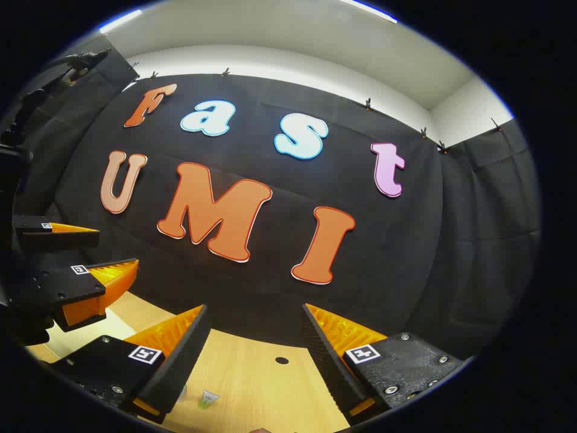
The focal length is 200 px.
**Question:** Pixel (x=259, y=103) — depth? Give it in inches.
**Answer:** 27.9 inches

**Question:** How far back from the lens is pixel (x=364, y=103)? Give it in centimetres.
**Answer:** 79.2 centimetres

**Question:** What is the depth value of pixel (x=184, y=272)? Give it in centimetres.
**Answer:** 59.7 centimetres

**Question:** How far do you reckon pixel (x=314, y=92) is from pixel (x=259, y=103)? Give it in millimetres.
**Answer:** 282 millimetres

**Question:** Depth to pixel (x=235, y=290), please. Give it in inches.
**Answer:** 23.9 inches

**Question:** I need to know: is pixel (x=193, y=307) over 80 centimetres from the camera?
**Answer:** no

